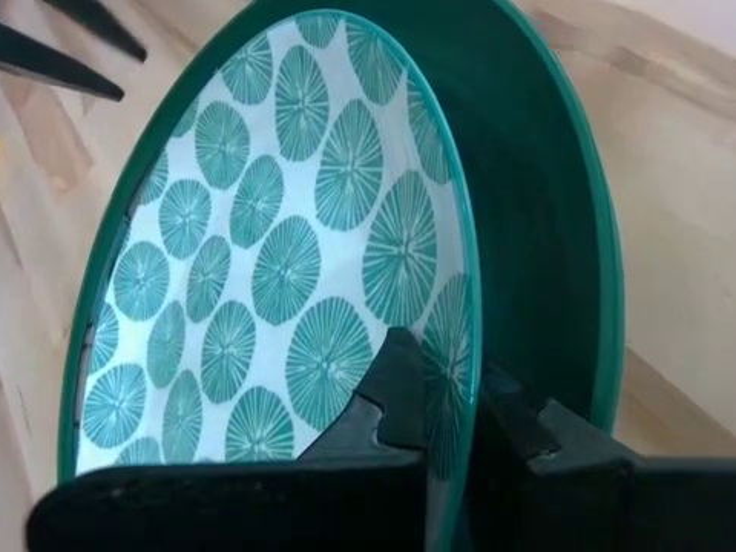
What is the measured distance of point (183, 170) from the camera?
21.7 centimetres

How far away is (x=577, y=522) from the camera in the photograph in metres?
0.044

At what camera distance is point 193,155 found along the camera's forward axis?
0.701ft

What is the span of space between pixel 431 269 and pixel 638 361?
0.275 feet

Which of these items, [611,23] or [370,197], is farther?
[611,23]

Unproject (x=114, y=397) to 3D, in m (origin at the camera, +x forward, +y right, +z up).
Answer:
(0.210, -0.102, -0.049)

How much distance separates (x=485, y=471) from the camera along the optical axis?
0.074 meters

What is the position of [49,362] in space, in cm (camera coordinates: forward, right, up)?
(27.6, -16.6, -4.5)

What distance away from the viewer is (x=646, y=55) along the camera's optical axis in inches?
6.59

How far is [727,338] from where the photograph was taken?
0.444 ft

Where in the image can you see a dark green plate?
(546,230)

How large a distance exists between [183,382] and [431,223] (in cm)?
12.4

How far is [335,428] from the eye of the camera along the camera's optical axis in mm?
67

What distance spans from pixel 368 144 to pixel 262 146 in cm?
6.1

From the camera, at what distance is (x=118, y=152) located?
0.300 meters

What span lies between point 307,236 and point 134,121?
7.86 inches

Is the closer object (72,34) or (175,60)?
(175,60)
